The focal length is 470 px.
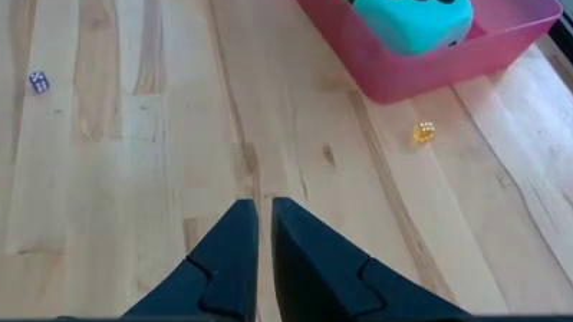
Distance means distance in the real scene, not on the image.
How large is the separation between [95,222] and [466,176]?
30.3 centimetres

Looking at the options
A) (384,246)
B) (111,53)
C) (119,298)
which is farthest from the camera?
(111,53)

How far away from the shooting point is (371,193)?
39.0 centimetres

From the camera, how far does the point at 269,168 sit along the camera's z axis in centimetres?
38.9

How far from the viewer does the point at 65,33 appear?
443mm

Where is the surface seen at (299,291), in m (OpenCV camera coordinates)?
(0.002, 0.023, 0.085)

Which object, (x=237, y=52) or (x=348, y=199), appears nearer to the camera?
(x=348, y=199)

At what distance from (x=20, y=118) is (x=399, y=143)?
0.33 metres

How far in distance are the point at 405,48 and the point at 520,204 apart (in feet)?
0.51

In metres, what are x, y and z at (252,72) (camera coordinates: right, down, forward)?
(-0.034, -0.085, 0.446)

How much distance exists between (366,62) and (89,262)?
0.931ft

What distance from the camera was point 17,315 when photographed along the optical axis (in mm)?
297

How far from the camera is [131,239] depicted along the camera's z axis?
0.34 meters

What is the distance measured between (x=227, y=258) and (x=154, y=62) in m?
0.40

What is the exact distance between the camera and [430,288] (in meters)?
0.35

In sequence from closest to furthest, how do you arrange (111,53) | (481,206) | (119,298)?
(119,298) < (481,206) < (111,53)

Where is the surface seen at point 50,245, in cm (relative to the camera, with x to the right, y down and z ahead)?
(-17.2, 6.2, 32.6)

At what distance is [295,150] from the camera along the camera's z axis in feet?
1.32

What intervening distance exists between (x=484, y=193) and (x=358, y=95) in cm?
13.5

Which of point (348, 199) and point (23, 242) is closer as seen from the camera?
point (23, 242)

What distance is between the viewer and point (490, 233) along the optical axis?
15.17 inches

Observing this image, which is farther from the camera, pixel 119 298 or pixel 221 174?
pixel 221 174

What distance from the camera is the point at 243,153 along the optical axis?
0.40 m
